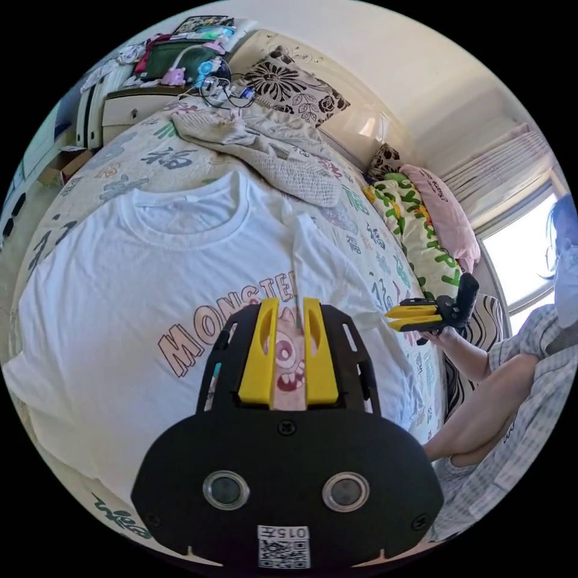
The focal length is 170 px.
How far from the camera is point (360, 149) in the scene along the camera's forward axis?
3.275 feet

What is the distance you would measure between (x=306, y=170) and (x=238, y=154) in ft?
0.53

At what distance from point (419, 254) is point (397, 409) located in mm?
798

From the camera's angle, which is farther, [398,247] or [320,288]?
[398,247]

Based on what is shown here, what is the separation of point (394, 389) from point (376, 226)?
0.59 m

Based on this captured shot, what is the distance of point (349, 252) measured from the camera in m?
0.40

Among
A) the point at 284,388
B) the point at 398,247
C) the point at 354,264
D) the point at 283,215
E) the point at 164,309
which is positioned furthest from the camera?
the point at 398,247

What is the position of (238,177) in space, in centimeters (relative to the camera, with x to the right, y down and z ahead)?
(-8.9, -19.4, 23.4)

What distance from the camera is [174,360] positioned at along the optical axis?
13.2 cm

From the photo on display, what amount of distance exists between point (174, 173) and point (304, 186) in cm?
27.8

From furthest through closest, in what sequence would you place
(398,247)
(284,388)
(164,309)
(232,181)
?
(398,247) > (232,181) > (284,388) > (164,309)

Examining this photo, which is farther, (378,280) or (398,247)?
(398,247)

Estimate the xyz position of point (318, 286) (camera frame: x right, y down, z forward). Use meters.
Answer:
(0.044, -0.013, 0.277)

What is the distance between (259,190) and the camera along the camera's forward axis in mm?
275

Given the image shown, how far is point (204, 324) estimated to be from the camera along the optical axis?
0.529 feet

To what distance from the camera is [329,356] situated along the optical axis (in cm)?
7.7

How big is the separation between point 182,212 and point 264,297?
0.17 m

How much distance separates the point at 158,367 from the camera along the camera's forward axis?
0.12 m

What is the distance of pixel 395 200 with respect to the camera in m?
0.79

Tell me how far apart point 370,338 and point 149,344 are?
1.139 ft

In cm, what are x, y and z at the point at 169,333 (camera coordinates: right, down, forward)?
(-12.1, 3.9, 13.8)

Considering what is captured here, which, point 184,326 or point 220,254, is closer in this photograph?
point 184,326

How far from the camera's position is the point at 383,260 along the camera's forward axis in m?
0.52
